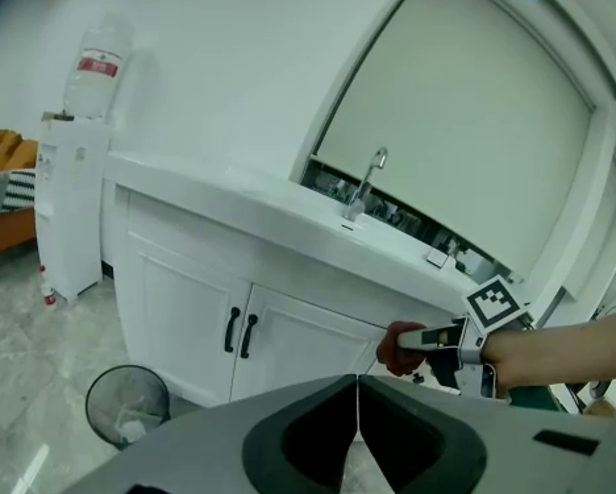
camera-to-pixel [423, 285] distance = 26.8 cm
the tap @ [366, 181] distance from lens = 61.6 cm
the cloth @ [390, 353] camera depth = 26.2 cm
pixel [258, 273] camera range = 34.1 cm
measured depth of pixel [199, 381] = 44.5 cm
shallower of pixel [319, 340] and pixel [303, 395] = pixel [303, 395]
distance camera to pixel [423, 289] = 27.0 cm
